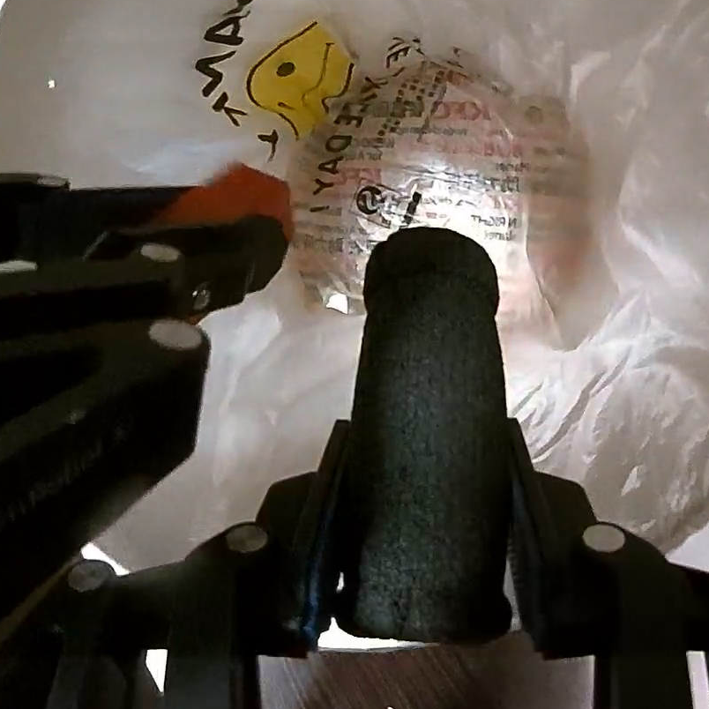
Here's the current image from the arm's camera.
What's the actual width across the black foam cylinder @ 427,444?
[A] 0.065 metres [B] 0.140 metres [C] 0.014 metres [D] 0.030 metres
[D]
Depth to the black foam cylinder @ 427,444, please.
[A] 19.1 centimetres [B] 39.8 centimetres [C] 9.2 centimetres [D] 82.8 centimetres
[C]
